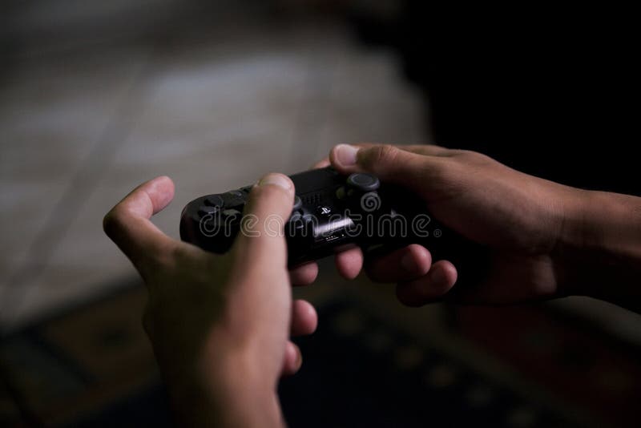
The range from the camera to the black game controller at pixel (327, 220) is 493 mm.
